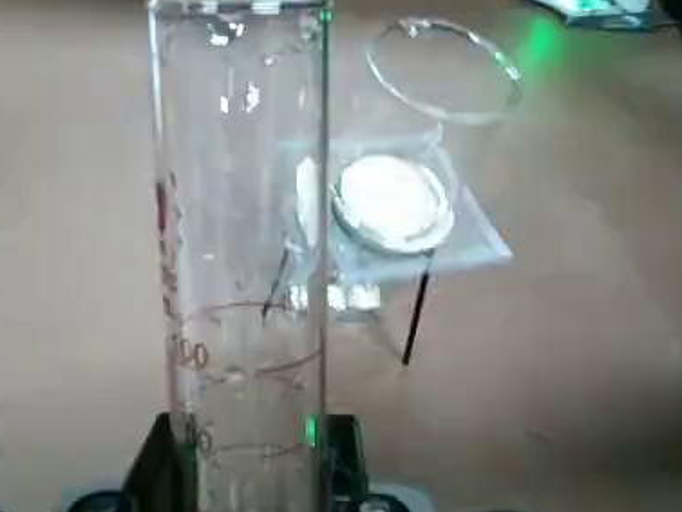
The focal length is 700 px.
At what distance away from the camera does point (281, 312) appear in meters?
0.129

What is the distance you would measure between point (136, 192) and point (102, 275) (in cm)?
9.4

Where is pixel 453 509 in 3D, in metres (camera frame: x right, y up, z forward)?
(0.078, -0.177, 0.505)

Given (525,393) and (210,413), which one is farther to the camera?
(525,393)

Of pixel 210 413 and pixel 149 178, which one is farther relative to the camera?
pixel 149 178

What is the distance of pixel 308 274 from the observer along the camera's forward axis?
128 mm

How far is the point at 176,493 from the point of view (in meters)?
0.135

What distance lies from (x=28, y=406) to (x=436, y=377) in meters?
0.306

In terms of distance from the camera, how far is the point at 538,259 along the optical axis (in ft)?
2.221

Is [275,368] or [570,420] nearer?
[275,368]

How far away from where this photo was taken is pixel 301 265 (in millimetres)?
127

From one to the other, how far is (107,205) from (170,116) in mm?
508

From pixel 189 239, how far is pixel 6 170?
0.542 meters

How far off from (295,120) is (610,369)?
56.3cm

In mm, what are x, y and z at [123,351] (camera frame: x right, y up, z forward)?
(-161, -71, 514)

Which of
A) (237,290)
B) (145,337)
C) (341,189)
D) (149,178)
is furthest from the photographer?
(149,178)

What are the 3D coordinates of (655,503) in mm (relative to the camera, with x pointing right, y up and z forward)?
(235, -185, 548)

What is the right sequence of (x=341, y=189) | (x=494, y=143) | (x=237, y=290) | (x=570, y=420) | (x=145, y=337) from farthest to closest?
1. (x=494, y=143)
2. (x=570, y=420)
3. (x=145, y=337)
4. (x=341, y=189)
5. (x=237, y=290)

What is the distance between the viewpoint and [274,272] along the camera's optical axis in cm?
12.6

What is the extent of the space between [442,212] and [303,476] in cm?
36.5

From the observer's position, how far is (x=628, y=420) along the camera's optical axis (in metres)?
0.588

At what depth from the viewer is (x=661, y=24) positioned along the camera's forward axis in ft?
3.390

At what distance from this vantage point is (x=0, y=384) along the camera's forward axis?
0.476 meters
